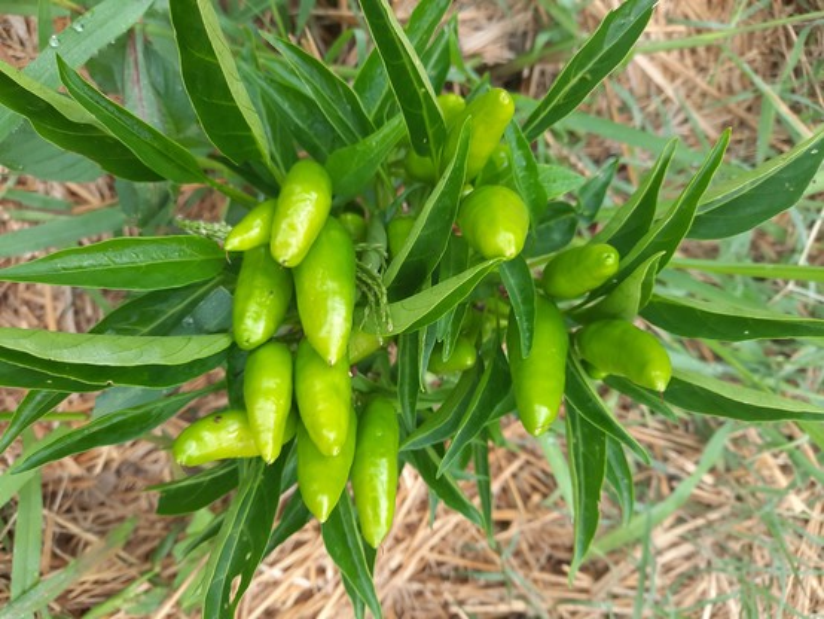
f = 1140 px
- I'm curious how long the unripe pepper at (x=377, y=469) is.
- Approx. 40 mm
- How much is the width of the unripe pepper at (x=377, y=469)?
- Approx. 12 mm
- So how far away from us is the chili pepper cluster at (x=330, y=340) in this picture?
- Approx. 284 mm
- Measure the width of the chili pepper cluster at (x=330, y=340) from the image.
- Approx. 126 mm
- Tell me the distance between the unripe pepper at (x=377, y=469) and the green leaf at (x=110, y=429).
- Approx. 79 mm
